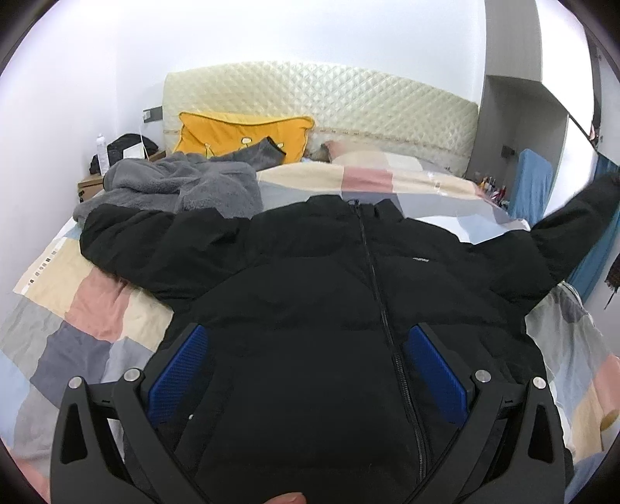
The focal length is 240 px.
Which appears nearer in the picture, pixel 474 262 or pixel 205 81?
pixel 474 262

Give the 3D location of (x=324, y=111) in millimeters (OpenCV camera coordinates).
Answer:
(85, -690, 994)

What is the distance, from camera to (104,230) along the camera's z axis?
394 mm

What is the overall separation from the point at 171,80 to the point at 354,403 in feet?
4.709

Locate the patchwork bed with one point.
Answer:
[89, 310]

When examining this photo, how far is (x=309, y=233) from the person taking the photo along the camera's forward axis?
1.422ft

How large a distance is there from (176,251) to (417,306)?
361 millimetres

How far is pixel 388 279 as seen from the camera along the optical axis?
0.347m

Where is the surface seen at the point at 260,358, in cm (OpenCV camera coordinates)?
(-4.8, 10.8, 23.1)

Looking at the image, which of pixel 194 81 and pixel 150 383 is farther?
pixel 194 81

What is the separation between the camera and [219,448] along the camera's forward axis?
137 mm

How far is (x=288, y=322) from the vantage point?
0.281 metres

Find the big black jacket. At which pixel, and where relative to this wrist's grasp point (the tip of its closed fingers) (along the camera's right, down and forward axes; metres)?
(348, 294), offset (0.058, 0.019, 0.192)

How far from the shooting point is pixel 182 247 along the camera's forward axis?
333mm

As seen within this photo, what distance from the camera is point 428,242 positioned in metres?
0.437

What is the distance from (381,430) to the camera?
149 mm

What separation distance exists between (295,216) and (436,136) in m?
1.085

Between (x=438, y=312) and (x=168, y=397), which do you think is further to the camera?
(x=438, y=312)

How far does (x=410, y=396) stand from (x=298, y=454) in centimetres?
11.5
